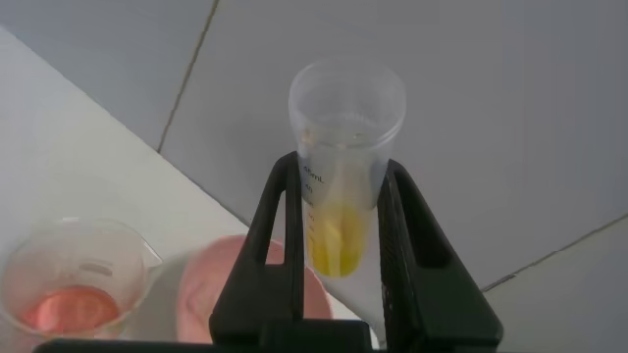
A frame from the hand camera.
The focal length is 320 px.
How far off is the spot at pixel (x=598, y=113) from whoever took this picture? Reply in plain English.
Close to 24.1 cm.
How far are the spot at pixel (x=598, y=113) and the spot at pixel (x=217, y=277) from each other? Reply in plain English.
My estimate is 35.5 cm.
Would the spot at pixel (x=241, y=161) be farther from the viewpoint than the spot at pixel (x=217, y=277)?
Yes
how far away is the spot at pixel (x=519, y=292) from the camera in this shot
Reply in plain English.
The camera is 33.4 cm from the spot at pixel (x=519, y=292).
